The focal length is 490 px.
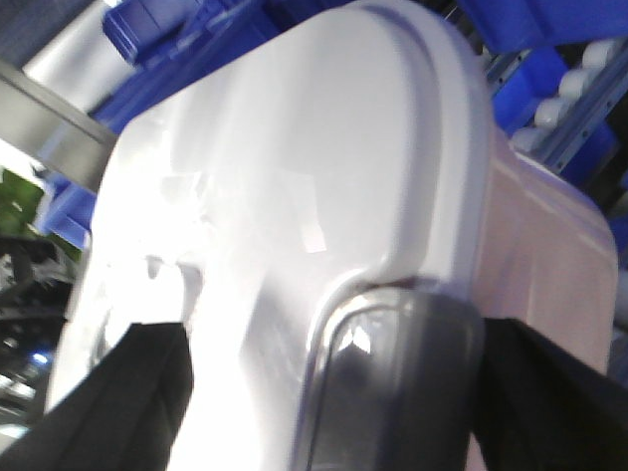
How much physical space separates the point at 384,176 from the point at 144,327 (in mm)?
62

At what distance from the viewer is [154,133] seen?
10.03 inches

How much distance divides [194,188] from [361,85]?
94mm

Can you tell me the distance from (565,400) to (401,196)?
0.166 feet

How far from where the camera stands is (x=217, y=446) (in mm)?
145

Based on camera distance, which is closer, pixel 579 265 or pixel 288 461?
pixel 288 461

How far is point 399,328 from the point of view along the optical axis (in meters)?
0.097

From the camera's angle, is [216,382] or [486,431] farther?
[216,382]

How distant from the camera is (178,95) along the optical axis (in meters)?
0.247

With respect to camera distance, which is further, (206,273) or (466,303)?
(206,273)

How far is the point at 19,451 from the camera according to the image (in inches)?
2.67

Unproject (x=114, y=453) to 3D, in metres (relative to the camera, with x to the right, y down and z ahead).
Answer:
(-0.027, 0.030, 0.070)

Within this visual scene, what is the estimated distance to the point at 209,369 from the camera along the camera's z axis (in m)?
0.157

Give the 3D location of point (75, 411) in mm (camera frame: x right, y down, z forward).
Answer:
(-36, 27, 76)

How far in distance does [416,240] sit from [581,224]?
112 mm

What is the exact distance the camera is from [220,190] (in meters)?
0.175

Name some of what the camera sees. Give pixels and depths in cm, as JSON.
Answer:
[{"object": "grey handle", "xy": [403, 387], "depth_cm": 9.4}]

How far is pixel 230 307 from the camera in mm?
153
